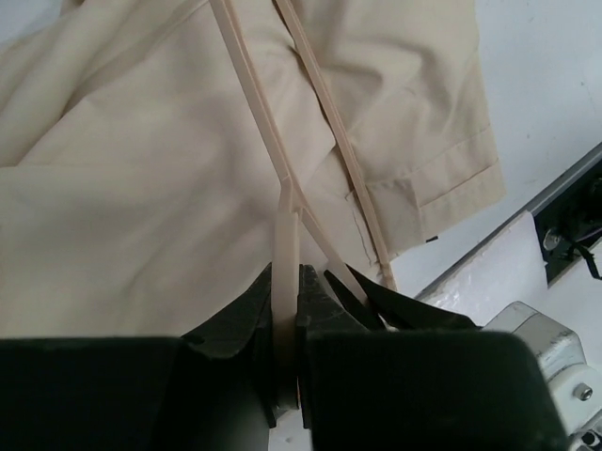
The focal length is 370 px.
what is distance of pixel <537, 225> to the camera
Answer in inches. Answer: 16.7
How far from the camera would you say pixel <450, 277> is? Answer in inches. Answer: 15.5
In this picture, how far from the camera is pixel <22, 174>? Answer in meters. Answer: 0.201
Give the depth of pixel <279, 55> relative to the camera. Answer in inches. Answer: 10.2
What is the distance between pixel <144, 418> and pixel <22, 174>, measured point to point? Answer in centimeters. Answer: 22.6
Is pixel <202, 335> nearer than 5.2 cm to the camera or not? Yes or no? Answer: No
